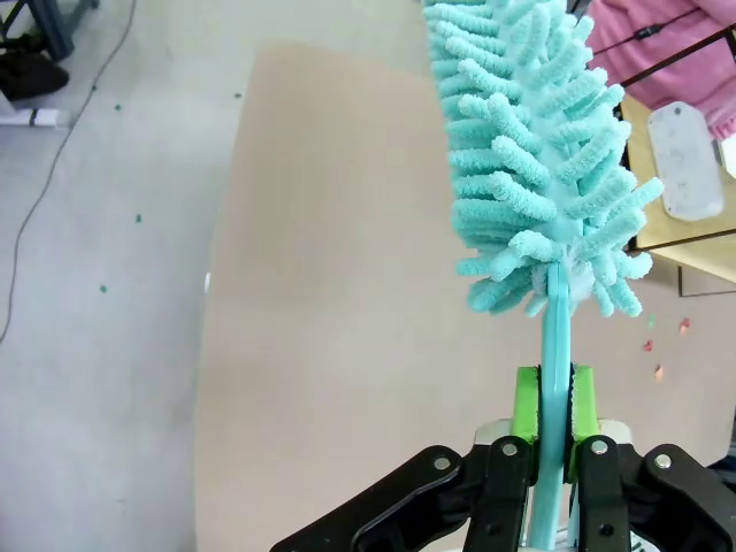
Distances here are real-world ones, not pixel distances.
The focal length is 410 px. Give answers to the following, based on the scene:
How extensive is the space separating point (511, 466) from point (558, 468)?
3.5cm

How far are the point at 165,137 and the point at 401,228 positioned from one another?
1.01 meters

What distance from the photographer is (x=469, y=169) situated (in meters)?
0.15

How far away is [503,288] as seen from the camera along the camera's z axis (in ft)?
0.49

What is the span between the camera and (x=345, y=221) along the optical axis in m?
0.46

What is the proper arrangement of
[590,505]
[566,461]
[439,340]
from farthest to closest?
1. [439,340]
2. [566,461]
3. [590,505]

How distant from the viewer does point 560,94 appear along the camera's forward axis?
0.14m

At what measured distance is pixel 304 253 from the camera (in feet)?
1.40

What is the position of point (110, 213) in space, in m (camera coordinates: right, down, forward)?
(-0.769, -0.244, 1.018)

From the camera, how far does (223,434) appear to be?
359 mm

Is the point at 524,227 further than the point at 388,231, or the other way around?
the point at 388,231

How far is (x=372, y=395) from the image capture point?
0.45 m

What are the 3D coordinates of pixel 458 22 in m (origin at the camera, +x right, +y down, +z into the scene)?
(0.038, -0.127, 0.161)

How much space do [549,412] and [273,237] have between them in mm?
340

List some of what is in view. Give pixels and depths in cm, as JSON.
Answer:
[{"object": "fluffy duster", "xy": [536, 160], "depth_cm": 14.0}]

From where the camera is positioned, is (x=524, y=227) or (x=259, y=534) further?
(x=259, y=534)

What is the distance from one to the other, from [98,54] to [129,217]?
63.1 cm

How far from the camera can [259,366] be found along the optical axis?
15.24 inches
